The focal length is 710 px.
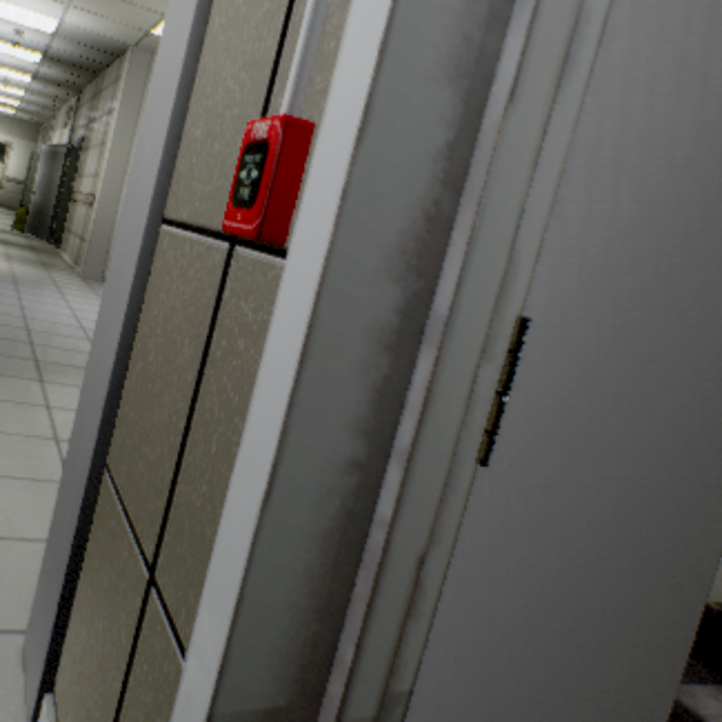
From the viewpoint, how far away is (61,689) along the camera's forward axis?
1387 millimetres

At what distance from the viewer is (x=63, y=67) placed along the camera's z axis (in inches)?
464

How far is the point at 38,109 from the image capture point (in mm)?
19243

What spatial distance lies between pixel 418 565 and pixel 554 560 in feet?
0.69

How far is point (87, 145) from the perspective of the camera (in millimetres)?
11555

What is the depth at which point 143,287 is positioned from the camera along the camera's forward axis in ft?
4.37

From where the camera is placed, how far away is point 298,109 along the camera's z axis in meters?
0.83

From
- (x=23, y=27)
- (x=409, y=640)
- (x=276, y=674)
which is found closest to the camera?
(x=276, y=674)

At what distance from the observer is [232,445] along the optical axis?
2.78 ft

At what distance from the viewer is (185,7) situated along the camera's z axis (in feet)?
4.35

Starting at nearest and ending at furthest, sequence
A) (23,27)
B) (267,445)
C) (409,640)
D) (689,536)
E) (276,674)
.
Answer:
1. (267,445)
2. (276,674)
3. (409,640)
4. (689,536)
5. (23,27)

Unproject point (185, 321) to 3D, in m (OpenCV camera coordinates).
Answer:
(-0.28, -0.06, 1.09)

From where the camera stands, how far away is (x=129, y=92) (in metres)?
9.21

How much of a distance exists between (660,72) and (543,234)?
225mm

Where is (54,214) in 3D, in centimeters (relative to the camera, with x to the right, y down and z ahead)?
(-642, -307, 1381)

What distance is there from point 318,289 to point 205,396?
0.33 metres

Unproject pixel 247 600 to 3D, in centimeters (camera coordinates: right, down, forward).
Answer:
(-12, 24, 74)

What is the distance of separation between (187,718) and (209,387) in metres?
0.39

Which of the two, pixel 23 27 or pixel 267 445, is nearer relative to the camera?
pixel 267 445

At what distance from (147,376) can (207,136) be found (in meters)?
0.43

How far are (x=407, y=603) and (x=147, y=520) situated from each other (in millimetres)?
473

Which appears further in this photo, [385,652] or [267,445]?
[385,652]

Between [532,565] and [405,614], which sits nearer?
[405,614]
